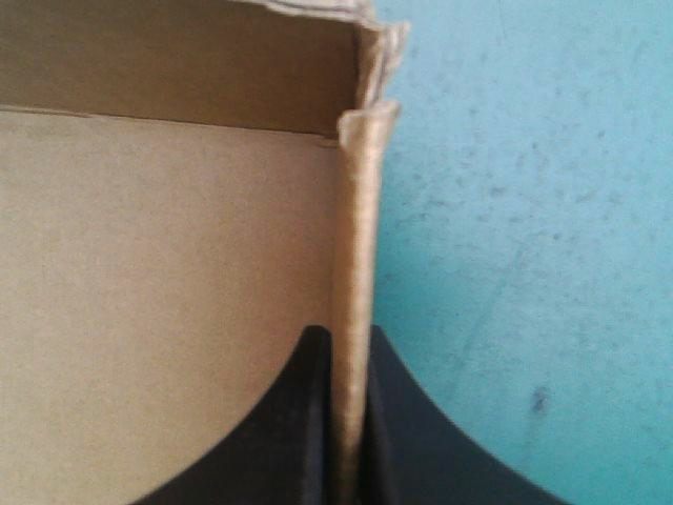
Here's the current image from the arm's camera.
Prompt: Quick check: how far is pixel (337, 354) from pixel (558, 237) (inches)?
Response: about 4.2 in

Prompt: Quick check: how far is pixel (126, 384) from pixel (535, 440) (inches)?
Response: about 5.6 in

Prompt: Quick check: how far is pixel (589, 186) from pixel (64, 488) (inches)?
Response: about 8.3 in

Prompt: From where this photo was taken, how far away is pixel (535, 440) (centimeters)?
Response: about 18.2 cm

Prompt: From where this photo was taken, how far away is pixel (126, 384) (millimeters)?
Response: about 182 mm

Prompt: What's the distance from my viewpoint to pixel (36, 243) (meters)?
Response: about 0.177 m

